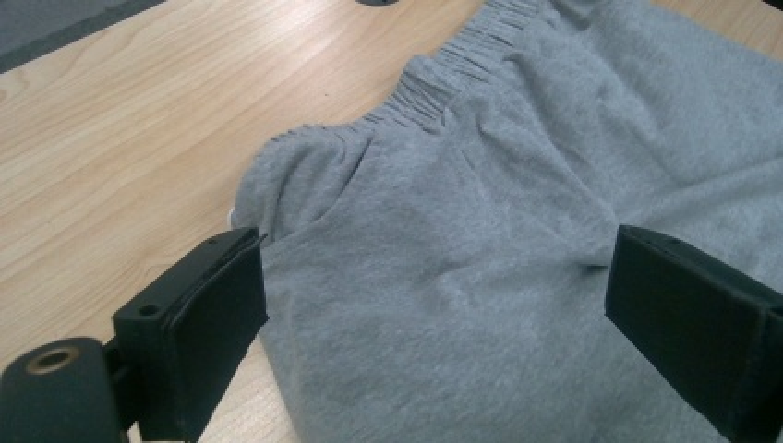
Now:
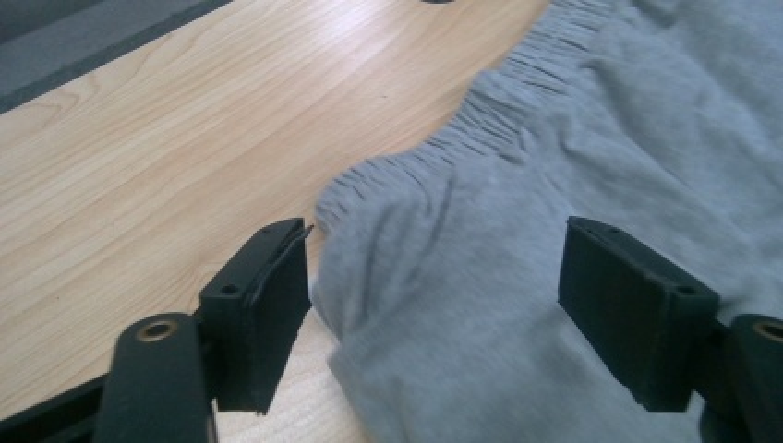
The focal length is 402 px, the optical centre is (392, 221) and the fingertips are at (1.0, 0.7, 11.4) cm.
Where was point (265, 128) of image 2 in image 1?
[208, 125]
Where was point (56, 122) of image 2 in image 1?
out of view
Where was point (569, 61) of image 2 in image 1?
[495, 54]
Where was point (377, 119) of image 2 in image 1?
[319, 115]
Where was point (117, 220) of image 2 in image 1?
[54, 218]
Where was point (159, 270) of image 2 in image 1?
[102, 265]
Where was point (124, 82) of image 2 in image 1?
[56, 78]
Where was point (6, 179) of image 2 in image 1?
out of view
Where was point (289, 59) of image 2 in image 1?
[231, 58]
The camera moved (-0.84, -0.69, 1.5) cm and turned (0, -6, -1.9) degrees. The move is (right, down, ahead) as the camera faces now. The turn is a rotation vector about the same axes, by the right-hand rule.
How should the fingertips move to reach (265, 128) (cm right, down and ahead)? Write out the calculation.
In image 1: (208, 125)
Lens distortion: small
Corrected for the turn = (208, 125) rotated by (0, 6, 1.9) degrees = (260, 124)
Shift in x = 260 - 265 = -5 px, too small to triangulate
Depth ≈ 24.1 cm
Right of the camera = (x - centre x) · depth / focal length = (265 - 392) · 24.1 / 402 = -7.6 cm
Down from the camera = (y - centre y) · depth / focal length = (128 - 221) · 24.1 / 402 = -5.6 cm
Offset = (right, down, depth) - fingertips = (-7.6, -5.6, 24.1) - (1.0, 0.7, 11.4) = (-8.6, -6.3, 12.7) cm
Between the fingers? no
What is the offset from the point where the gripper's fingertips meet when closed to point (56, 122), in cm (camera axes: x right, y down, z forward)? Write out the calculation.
In image 1: out of view, so can't triangulate
Depth ≈ 24.3 cm
Right of the camera ≈ -20.6 cm
Down from the camera ≈ -6.0 cm
Offset = (right, down, depth) - fingertips = (-20.6, -6.0, 24.3) - (1.0, 0.7, 11.4) = (-21.6, -6.7, 12.9) cm
Between the fingers? no
